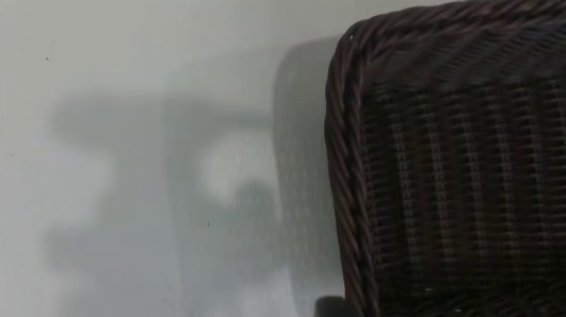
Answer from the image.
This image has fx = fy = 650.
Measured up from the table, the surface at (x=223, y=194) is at 0 cm.
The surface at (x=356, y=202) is 10 cm above the table.
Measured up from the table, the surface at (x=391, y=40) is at 10 cm.
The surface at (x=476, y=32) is 10 cm above the table.
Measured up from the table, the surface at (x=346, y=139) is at 10 cm.
